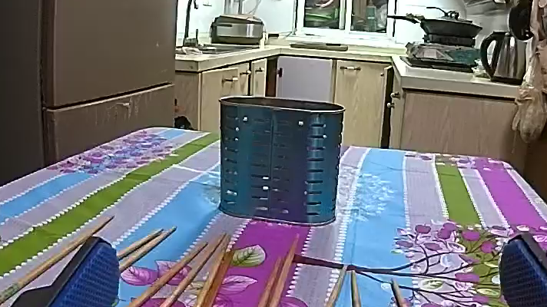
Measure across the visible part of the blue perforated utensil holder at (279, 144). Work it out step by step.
Physical span ~ 14.0 cm
Edges: (221, 155), (338, 165)
Apparent span = sqrt((338 - 221)**2 + (165 - 155)**2) = 117 px
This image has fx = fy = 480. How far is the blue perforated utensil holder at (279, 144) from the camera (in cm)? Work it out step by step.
Depth = focal length * physical span / apparent span = 480 * 14.0 / 117 = 57.4 cm
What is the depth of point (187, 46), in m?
2.518
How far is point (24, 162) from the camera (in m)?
0.991
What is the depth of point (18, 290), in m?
0.340
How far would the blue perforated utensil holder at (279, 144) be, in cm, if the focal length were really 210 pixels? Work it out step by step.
Depth = focal length * physical span / apparent span = 210 * 14.0 / 117 = 25.1 cm
